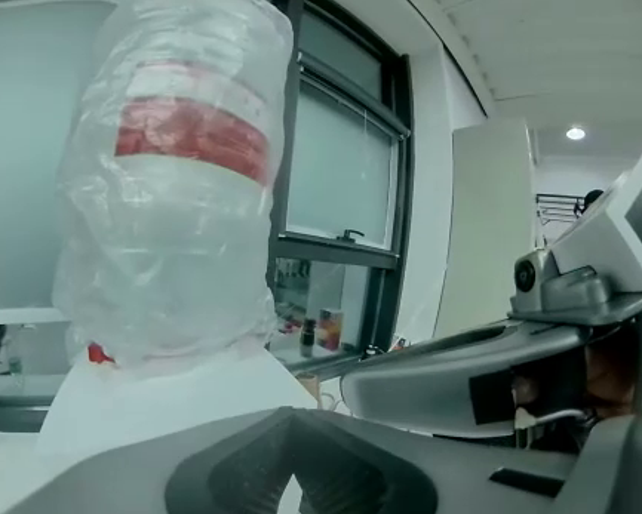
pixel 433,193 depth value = 1254 mm
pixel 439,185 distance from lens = 1229 mm
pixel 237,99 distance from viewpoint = 200 mm
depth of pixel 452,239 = 1154 mm
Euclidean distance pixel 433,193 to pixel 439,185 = 53 mm
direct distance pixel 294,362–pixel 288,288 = 440 mm
